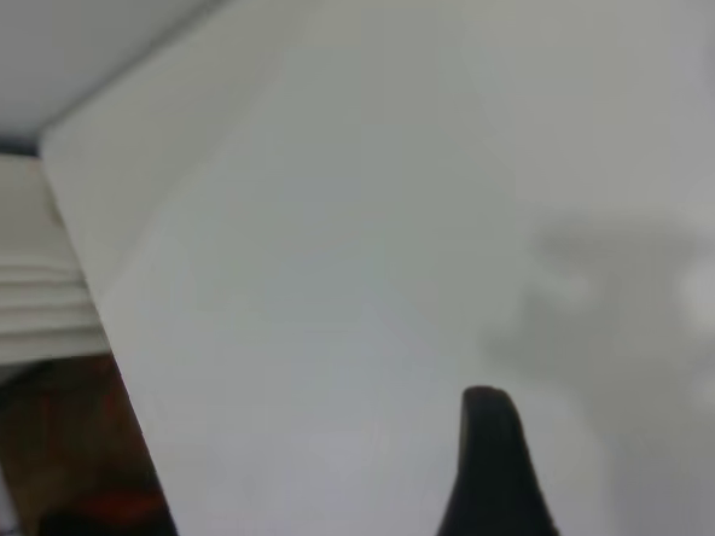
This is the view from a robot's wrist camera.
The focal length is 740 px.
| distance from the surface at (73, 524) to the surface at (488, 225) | 152.1 centimeters |
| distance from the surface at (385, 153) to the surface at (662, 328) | 20.0 centimeters |
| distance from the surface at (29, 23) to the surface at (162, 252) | 18.1 centimeters |
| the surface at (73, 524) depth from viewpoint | 166.0 centimeters |
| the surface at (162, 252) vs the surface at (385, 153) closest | the surface at (385, 153) |
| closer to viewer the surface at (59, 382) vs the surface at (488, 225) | the surface at (488, 225) |
